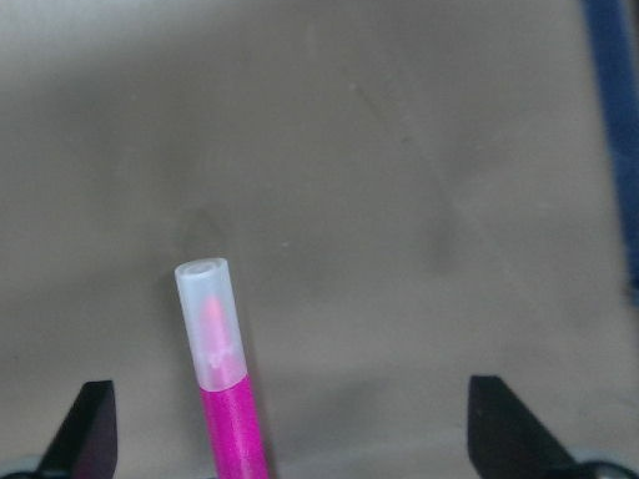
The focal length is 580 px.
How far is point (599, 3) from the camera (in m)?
0.15
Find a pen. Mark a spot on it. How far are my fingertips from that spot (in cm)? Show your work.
Where the fingertips would meet: at (287, 390), depth ~ 16.0 cm
Pen: at (202, 280), depth ~ 16.5 cm
Forward = object depth - fingertip depth = 16.5 - 16.0 = 0.5 cm
Right of the fingertips ~ -2.4 cm
Down from the fingertips ~ -3.0 cm
Total distance = sqrt(forward**2 + right**2 + down**2) = sqrt(0.5**2 + (-2.4)**2 + (-3.0)**2) = 3.9 cm
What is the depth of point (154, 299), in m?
0.18
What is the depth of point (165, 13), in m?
0.16
